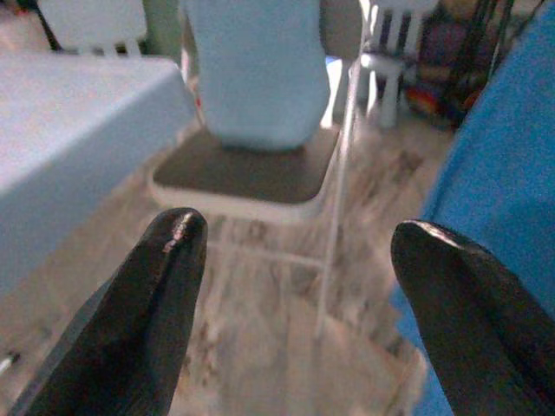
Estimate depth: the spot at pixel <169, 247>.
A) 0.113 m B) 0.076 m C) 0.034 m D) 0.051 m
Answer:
B
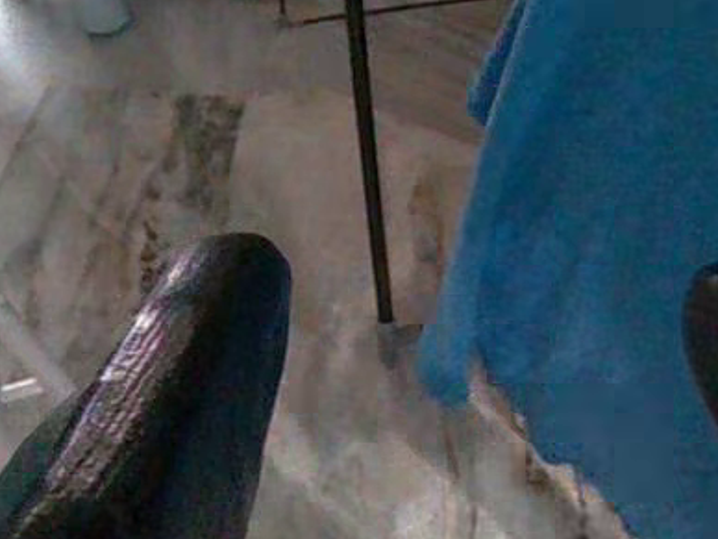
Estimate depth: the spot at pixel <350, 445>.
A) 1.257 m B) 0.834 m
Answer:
B
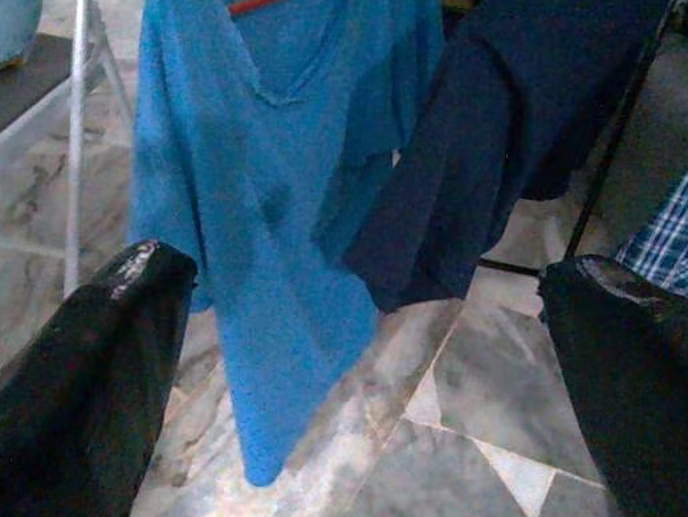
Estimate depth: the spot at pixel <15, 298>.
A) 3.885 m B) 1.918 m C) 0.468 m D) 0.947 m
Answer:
D
